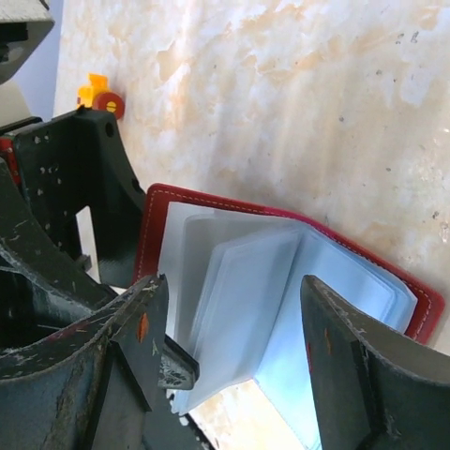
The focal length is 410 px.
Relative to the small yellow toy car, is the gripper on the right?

Yes.

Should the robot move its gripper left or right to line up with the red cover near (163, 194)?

left

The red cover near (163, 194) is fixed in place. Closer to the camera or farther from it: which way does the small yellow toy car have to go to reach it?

closer

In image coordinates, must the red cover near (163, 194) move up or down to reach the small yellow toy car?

up

